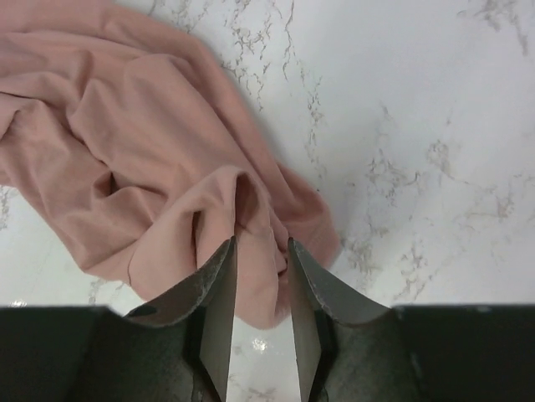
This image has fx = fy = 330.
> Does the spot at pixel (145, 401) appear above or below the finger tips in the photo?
below
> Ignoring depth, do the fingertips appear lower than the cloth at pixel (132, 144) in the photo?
yes
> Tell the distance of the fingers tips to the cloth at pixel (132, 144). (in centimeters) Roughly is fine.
18 centimetres
